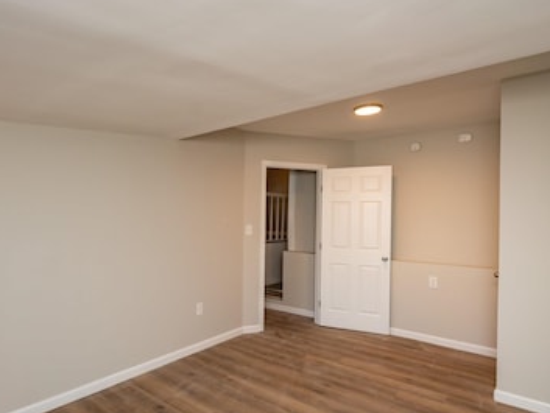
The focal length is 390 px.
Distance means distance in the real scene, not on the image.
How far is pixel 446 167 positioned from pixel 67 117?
152 inches

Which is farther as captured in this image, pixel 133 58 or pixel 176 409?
pixel 176 409

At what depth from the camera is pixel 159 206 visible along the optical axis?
337 centimetres

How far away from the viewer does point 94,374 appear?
282 centimetres

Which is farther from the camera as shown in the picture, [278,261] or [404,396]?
[278,261]

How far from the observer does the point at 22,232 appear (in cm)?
244

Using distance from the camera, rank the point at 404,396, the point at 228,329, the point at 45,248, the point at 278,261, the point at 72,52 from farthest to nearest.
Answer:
the point at 278,261, the point at 228,329, the point at 404,396, the point at 45,248, the point at 72,52

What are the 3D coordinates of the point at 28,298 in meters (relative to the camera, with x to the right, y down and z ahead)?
(-1.74, 0.65, 2.45)

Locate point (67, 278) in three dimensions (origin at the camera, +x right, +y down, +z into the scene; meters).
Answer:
(-1.58, 0.54, 2.68)

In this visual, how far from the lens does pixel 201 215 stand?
3799mm

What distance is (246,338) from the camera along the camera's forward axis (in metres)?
4.19

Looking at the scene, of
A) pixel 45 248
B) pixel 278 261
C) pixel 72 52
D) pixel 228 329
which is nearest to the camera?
pixel 72 52

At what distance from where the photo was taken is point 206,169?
3848 millimetres

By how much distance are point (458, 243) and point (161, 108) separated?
3.53 meters

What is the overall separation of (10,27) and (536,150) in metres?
3.21

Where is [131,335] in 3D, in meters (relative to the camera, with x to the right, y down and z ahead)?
(-1.25, 1.12, 3.12)

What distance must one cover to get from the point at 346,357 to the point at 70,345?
2508mm

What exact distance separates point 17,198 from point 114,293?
1.06 metres

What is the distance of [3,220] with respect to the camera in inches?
92.4

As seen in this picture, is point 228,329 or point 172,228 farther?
point 228,329

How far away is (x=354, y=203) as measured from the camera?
4774mm

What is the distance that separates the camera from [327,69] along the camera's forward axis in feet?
6.19

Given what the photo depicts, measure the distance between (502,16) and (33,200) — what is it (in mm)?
2742
